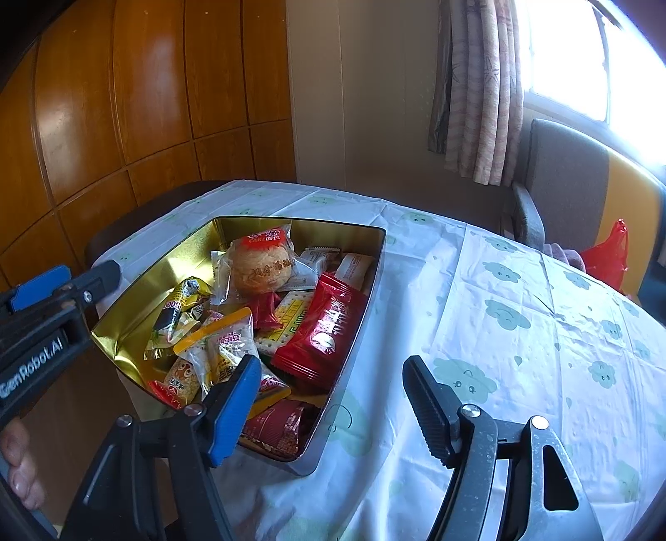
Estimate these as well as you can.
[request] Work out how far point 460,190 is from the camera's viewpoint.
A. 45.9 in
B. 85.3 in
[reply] A
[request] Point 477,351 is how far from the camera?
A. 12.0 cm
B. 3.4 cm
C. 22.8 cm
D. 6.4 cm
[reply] C
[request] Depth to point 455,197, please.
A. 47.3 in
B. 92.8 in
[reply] A
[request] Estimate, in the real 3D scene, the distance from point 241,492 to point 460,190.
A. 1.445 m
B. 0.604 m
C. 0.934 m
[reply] A
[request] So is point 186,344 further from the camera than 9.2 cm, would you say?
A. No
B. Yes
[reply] B
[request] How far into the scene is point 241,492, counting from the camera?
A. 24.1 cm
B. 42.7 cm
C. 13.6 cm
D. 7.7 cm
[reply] C
